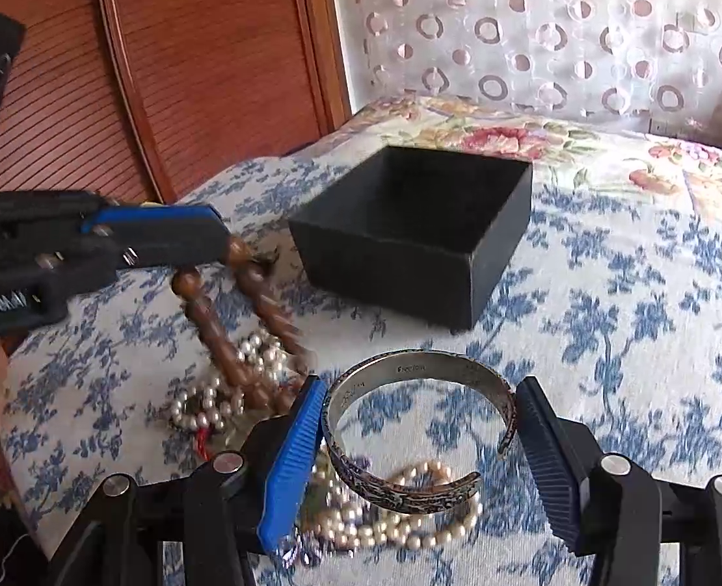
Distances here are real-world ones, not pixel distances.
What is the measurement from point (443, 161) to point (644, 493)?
0.28 metres

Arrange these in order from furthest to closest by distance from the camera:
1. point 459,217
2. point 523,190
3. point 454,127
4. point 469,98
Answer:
point 469,98 > point 454,127 > point 459,217 > point 523,190

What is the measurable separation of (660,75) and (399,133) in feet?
4.52

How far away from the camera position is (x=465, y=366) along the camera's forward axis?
132 mm

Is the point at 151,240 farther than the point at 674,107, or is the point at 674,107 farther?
the point at 674,107

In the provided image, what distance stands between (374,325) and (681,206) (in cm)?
91.1

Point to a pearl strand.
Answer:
(216, 401)

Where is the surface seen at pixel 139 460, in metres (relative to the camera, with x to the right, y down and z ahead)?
(-0.141, 0.102, 0.205)

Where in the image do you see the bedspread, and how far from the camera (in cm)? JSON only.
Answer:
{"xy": [684, 316], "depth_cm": 19.6}

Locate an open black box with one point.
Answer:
(417,232)

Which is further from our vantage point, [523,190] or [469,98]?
[469,98]

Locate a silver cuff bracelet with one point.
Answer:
(417, 433)

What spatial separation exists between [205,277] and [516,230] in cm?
25.7

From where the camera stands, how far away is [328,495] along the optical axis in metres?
0.16

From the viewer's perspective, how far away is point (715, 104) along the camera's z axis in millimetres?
1174

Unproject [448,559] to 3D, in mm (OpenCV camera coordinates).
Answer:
(33, 113, 139)

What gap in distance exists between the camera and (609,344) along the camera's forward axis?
19.8 cm

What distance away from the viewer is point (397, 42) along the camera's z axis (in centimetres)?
192.8

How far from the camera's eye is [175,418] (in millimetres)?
215

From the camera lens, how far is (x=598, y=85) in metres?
1.53

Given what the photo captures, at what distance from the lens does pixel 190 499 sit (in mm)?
69
